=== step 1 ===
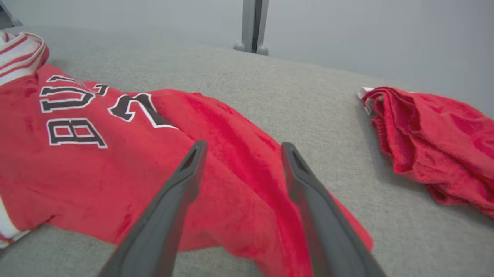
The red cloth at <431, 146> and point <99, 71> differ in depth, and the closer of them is the red cloth at <431, 146>.
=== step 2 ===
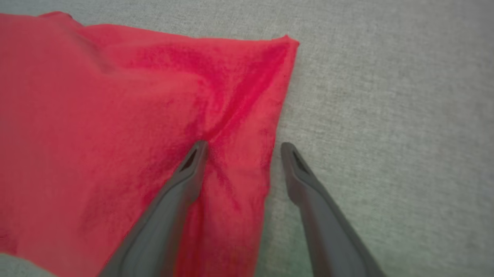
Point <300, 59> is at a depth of 0.119 metres.
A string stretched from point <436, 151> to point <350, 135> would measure 0.043 metres.
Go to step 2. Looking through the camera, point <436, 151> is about 0.093 metres away.
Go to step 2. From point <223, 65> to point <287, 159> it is 0.063 metres.
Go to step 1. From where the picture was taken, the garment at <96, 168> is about 0.158 metres away.
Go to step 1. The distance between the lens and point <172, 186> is 0.075 metres.
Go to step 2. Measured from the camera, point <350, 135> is 0.100 metres away.
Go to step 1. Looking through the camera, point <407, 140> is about 0.169 metres away.
